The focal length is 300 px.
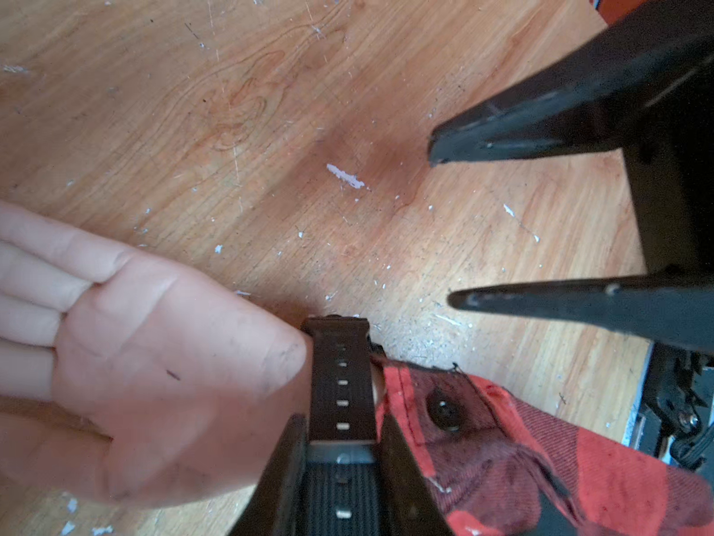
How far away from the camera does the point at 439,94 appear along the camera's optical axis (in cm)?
24.2

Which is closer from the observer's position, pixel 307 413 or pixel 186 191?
pixel 307 413

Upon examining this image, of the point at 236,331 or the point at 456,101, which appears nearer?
the point at 236,331

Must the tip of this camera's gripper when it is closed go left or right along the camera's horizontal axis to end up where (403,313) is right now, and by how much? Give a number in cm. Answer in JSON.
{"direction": "right", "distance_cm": 3.5}

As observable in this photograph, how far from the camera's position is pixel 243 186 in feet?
0.57

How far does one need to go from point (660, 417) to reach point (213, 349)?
374 mm

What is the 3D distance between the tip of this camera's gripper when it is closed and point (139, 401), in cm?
8.6

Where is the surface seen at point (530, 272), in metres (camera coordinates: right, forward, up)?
(0.138, 0.248, -0.003)

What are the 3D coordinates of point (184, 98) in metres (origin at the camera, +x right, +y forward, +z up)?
(-0.102, 0.169, 0.094)

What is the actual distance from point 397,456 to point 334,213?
0.14m

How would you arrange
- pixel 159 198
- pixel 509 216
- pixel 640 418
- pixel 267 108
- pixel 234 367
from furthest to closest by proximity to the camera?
1. pixel 640 418
2. pixel 509 216
3. pixel 267 108
4. pixel 159 198
5. pixel 234 367

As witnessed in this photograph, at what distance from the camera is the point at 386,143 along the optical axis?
21.6cm

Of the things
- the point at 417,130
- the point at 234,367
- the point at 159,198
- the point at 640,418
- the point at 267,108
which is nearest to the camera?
the point at 234,367

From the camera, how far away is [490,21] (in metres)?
0.28

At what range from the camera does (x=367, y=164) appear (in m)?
0.21

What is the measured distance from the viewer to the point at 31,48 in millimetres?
144

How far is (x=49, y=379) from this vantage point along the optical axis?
4.61 inches

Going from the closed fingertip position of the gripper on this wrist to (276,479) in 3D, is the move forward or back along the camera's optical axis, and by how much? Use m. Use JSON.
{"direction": "back", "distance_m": 0.028}

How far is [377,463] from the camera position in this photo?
0.266 ft

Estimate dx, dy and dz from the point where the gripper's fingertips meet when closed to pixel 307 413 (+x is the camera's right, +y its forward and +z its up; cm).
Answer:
(-1.6, 2.7, -0.8)

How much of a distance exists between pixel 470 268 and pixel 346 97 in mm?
145

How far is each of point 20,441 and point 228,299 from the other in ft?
0.34

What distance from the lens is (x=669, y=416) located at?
27.6cm

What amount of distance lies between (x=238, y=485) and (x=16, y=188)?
16.5cm

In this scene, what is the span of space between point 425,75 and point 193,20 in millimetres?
168

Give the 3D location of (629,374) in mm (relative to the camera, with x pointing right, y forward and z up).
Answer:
(234, 273, -86)
